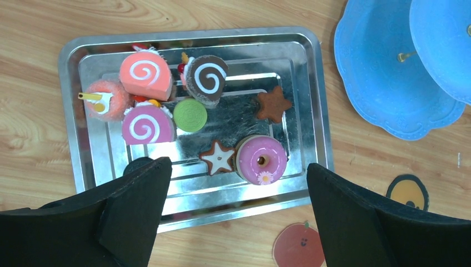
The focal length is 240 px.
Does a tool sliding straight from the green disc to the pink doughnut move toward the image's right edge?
yes

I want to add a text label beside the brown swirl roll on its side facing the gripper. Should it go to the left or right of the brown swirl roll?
right

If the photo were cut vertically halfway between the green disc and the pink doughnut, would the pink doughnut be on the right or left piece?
right

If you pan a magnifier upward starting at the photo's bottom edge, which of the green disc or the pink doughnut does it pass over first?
the pink doughnut

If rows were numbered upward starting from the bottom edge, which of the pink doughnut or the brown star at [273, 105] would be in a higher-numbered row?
the brown star

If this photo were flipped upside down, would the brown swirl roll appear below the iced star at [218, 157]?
yes

